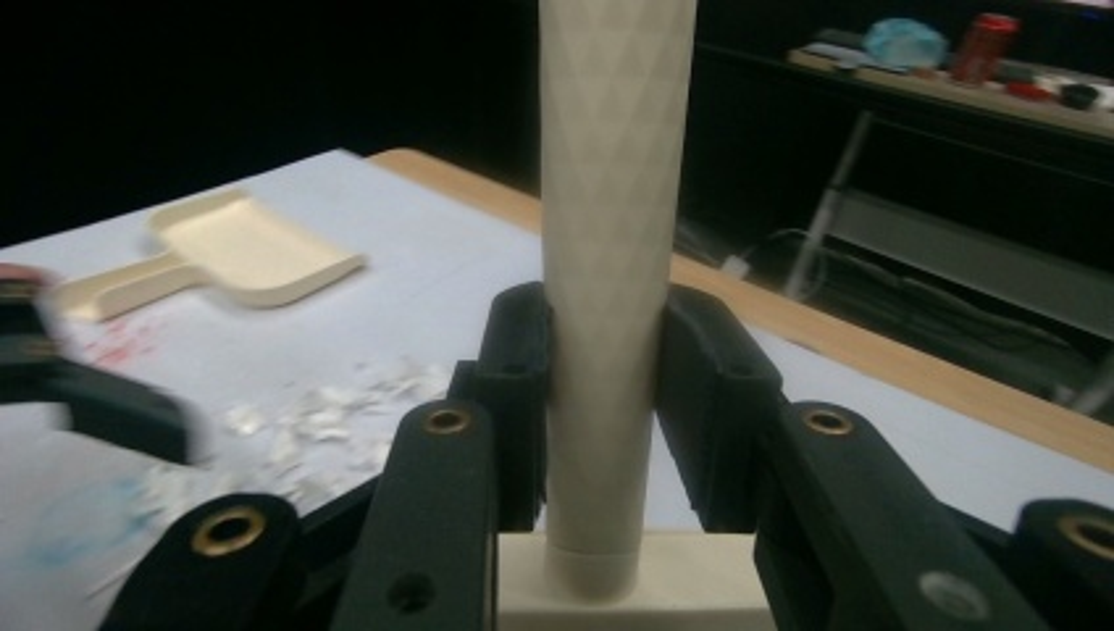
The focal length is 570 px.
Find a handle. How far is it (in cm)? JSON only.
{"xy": [106, 295], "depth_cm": 38.3}
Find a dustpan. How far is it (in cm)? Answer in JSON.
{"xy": [243, 251], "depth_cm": 47.4}
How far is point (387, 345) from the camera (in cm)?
40.1
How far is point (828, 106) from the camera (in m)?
1.544
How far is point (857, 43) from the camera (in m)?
1.233
